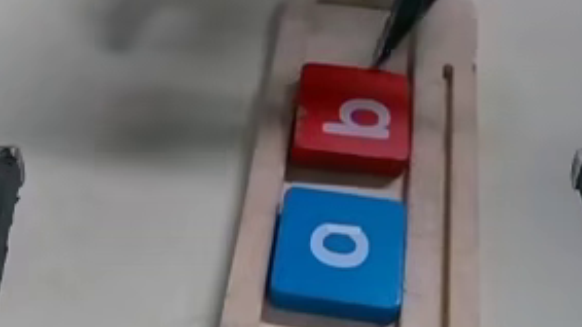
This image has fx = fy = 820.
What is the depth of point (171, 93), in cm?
24.3
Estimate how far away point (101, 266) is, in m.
0.206
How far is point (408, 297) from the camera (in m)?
0.198
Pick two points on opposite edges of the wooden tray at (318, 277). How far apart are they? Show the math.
Actual size ≈ 6.1 cm
Edge pixels: (231, 270), (477, 290)
Size in pixels = √((477 − 231)² + (290 − 270)²) = 247 px
